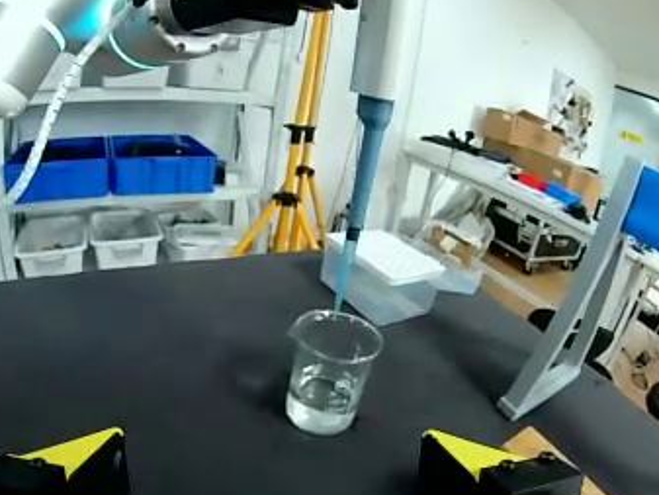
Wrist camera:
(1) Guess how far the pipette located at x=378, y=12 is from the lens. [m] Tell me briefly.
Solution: Somewhere near 0.19 meters.
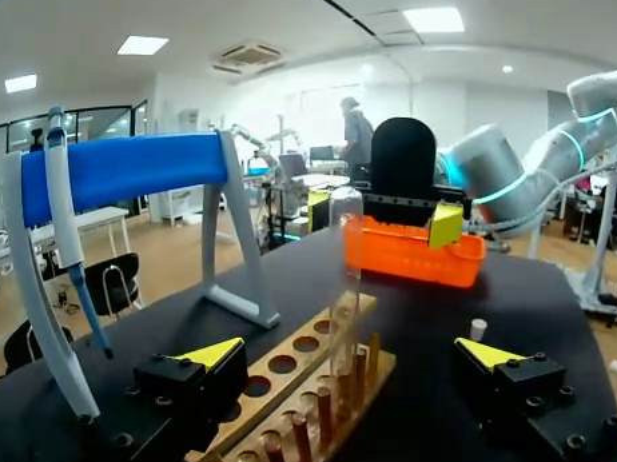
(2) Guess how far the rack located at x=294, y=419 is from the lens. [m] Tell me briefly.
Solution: Somewhere near 0.16 meters.
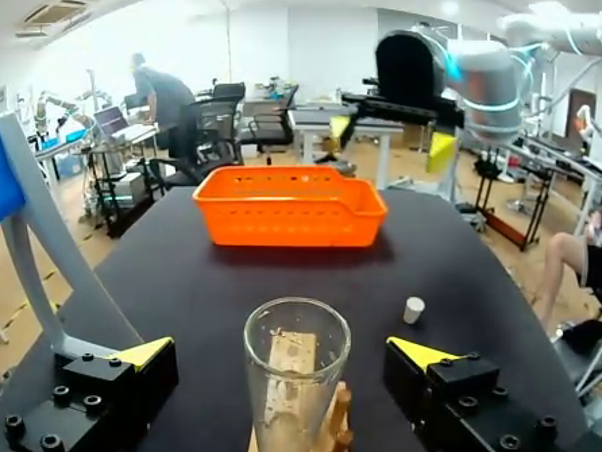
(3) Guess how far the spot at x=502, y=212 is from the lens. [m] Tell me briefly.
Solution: Somewhere near 2.44 meters.
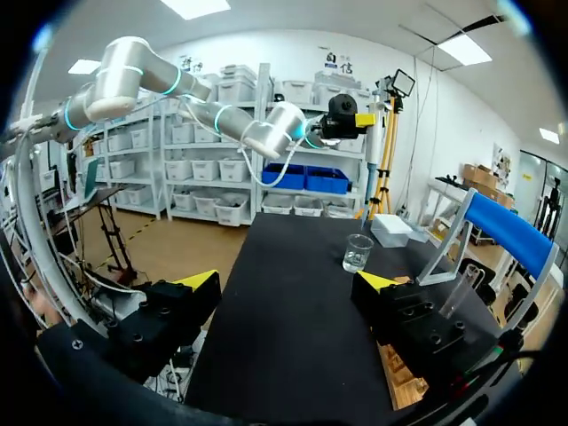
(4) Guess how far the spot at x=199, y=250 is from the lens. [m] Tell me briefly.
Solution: Somewhere near 1.62 meters.
